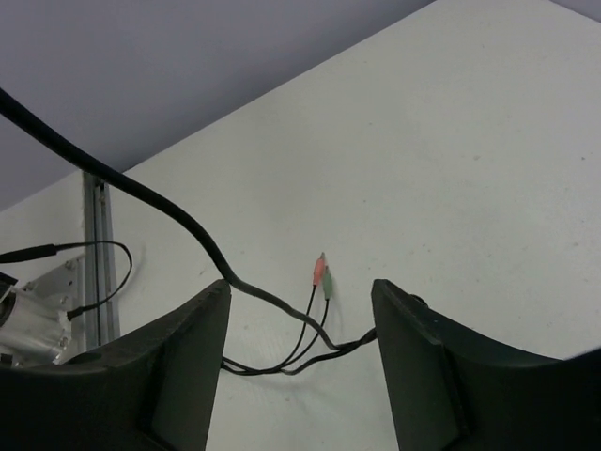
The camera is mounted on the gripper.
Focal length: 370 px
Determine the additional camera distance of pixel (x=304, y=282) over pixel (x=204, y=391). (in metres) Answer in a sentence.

Seen from the camera, pixel (x=304, y=282) lies further off than pixel (x=204, y=391) by about 0.281 metres.

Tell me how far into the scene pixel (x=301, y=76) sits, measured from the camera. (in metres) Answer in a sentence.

The range from the camera to pixel (x=301, y=76) is 0.585 metres.

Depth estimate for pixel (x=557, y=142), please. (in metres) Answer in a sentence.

Along the camera's viewing axis, pixel (x=557, y=142) is 0.386 metres out.

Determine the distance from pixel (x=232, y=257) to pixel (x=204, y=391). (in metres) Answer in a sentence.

Measured in 3D, the distance from pixel (x=232, y=257) to pixel (x=204, y=391) is 0.331 metres.

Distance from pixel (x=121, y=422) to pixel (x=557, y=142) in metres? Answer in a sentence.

The segment joining pixel (x=557, y=142) and pixel (x=121, y=422) has a length of 0.457 metres.

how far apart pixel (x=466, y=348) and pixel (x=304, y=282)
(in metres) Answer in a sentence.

The distance of pixel (x=466, y=348) from pixel (x=304, y=282) is about 0.316 metres.

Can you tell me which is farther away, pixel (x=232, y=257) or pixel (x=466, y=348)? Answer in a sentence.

Between pixel (x=232, y=257) and pixel (x=466, y=348), the more distant from the lens is pixel (x=232, y=257).

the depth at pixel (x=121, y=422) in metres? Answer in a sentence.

From the look of it, pixel (x=121, y=422) is 0.061 metres from the camera.

